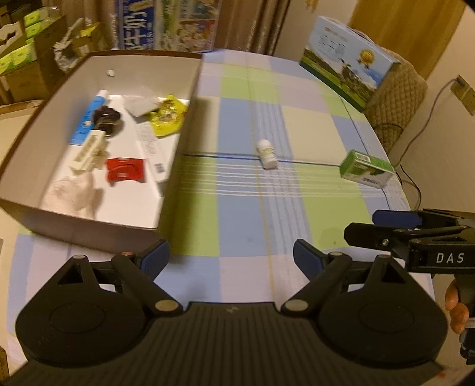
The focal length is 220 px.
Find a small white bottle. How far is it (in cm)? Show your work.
Position in the image: (267, 154)
Opposite edges: (261, 139), (272, 169)
Size in pixels = √((272 - 261)² + (169 - 139)²) = 32 px
Physical size ≈ 5.6 cm
Distance from the camera = focal length · physical size / size in pixels = 220 · 5.6 / 32 = 38.5 cm
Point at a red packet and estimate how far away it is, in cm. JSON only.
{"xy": [124, 169], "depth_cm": 30.6}
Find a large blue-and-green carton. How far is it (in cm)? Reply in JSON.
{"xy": [347, 65], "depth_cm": 51.3}
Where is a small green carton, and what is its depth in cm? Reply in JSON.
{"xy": [366, 172], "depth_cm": 38.2}
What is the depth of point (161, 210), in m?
0.187
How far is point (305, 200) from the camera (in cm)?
36.1
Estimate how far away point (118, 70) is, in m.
0.363
